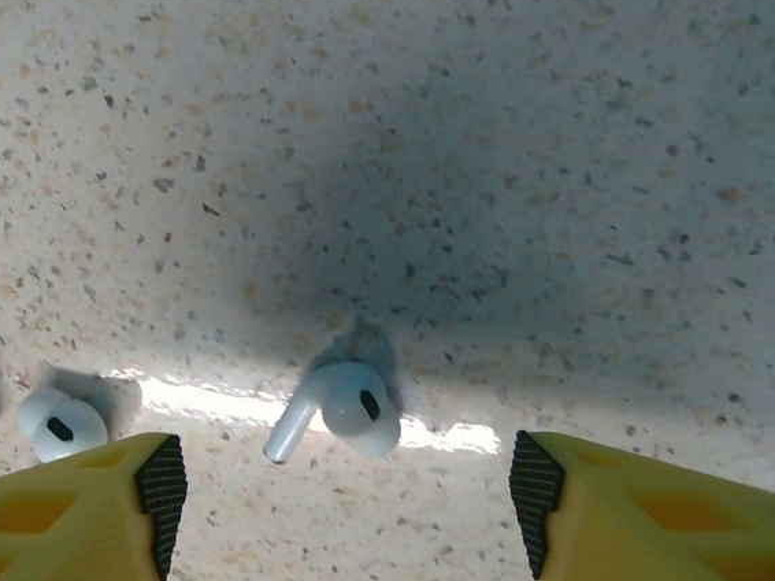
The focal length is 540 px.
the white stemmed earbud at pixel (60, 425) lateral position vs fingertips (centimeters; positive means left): +6.5
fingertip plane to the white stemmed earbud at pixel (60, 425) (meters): 0.023
